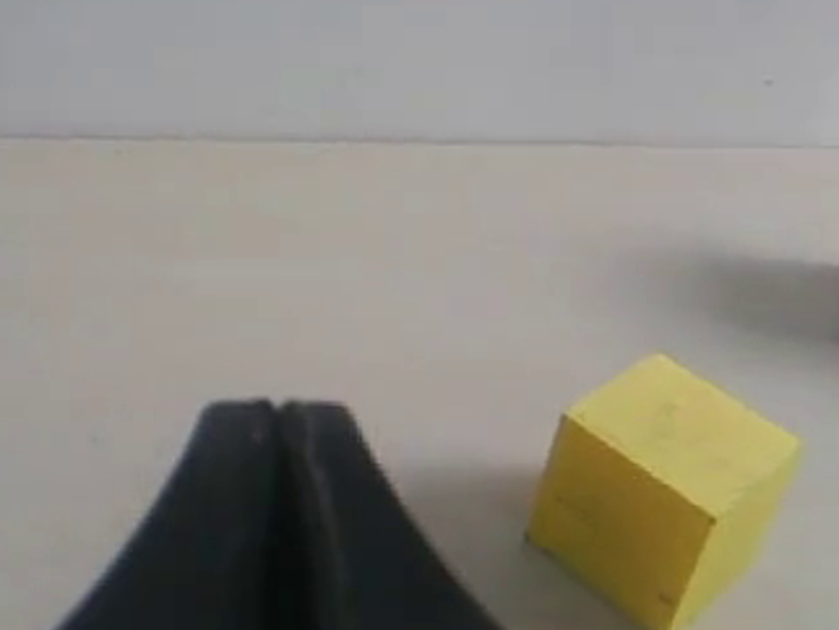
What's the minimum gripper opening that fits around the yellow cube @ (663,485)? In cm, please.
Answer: I'd put it at 8.5 centimeters.
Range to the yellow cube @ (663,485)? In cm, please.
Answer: 41.5 centimeters, roughly.
